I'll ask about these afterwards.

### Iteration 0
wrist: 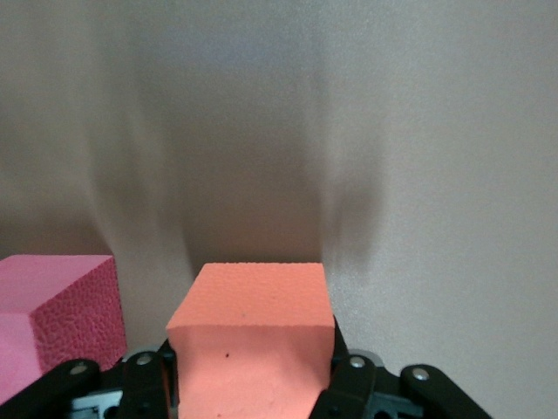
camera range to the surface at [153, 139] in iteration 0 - 0.167 m
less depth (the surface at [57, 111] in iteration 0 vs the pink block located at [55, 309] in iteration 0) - the pink block located at [55, 309] in iteration 0

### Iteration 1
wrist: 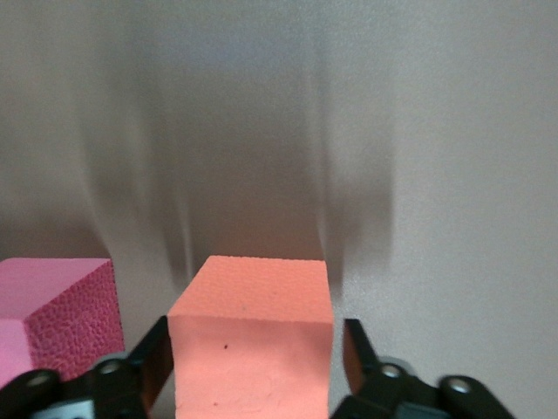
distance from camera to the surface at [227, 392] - 0.121 m
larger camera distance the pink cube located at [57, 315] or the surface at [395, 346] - the surface at [395, 346]
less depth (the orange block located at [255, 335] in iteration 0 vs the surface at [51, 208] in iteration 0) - the orange block located at [255, 335] in iteration 0
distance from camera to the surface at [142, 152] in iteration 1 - 0.166 m
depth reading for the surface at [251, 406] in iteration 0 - 0.117 m
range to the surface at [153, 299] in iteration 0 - 0.188 m
